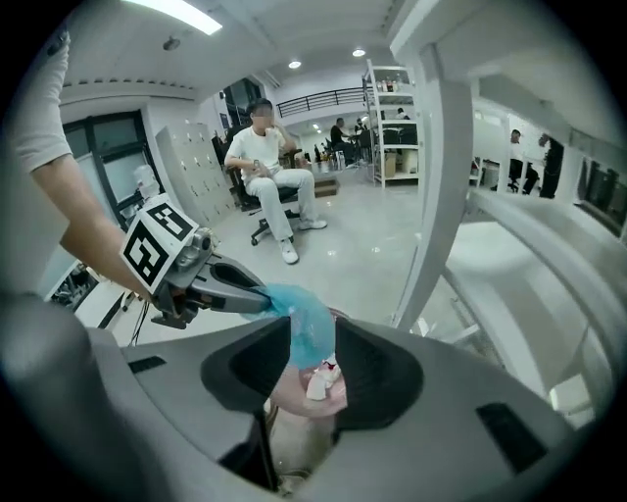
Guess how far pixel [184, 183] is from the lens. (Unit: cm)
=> 174.7
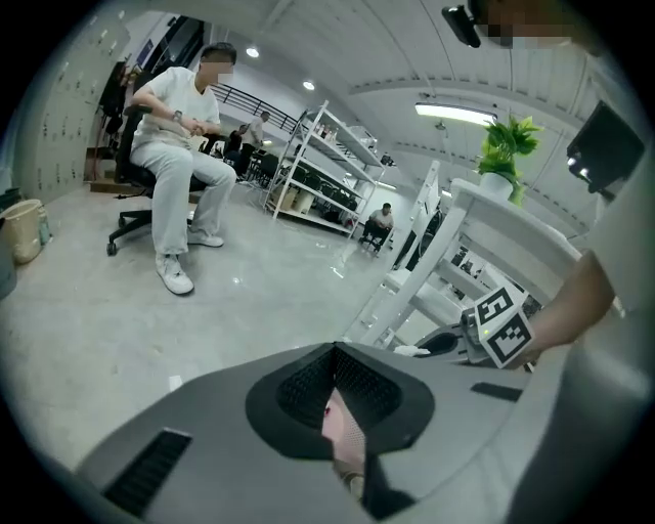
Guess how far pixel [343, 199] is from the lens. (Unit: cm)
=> 311.4
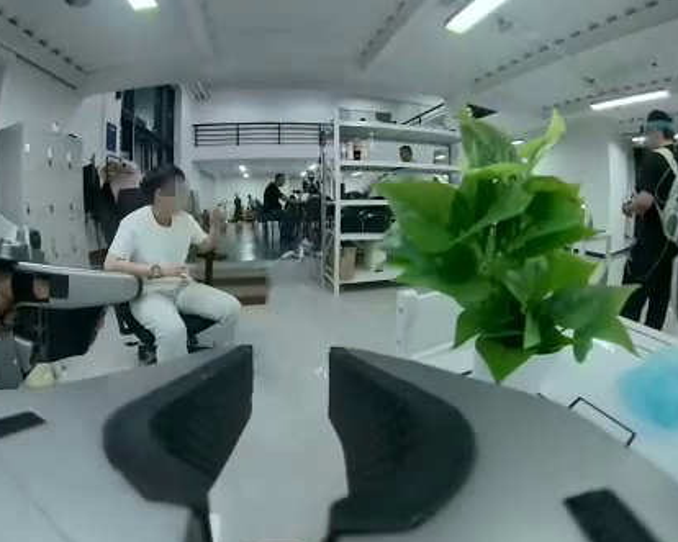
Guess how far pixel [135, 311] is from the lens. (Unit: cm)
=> 96.7
